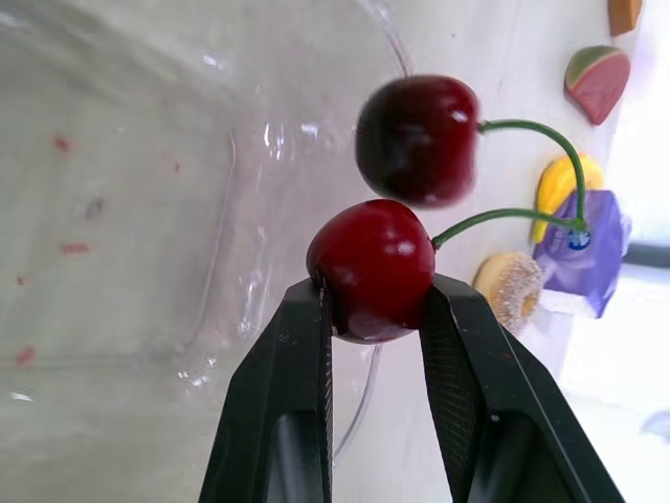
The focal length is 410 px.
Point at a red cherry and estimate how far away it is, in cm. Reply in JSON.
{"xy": [373, 254], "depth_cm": 8.7}
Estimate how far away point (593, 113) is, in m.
0.486
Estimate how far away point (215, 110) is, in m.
0.158
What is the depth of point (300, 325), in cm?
7.5
